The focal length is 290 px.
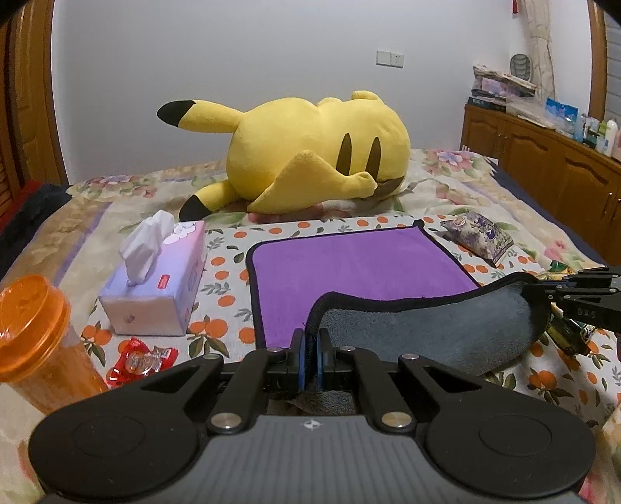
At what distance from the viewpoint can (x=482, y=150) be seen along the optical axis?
1.502 meters

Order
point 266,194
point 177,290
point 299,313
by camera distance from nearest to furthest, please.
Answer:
1. point 177,290
2. point 299,313
3. point 266,194

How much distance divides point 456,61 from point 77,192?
207.6 centimetres

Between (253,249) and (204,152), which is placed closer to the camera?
(253,249)

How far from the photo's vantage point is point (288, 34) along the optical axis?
3.744ft

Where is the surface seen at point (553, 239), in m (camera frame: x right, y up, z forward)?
(0.597, 0.072, 0.532)

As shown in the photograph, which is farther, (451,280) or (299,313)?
(451,280)

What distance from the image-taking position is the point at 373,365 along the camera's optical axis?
9.1 cm

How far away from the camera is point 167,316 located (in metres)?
0.256

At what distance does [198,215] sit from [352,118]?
364mm

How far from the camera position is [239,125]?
0.485 m

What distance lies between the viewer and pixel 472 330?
0.220m

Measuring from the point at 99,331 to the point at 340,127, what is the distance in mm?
528

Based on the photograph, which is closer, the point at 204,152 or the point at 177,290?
the point at 177,290

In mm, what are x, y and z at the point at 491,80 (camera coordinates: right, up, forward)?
(1108, 1174, 1258)

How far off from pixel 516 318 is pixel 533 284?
0.153ft

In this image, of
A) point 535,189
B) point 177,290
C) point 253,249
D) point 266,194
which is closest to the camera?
point 177,290

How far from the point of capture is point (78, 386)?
136 mm

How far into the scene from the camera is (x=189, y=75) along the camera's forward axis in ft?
3.786

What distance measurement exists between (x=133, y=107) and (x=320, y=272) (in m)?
1.542

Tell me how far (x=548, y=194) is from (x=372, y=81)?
114.0 cm

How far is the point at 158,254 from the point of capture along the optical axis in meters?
0.289

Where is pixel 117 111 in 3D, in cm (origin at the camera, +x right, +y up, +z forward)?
(-108.3, 86.4, 114.1)
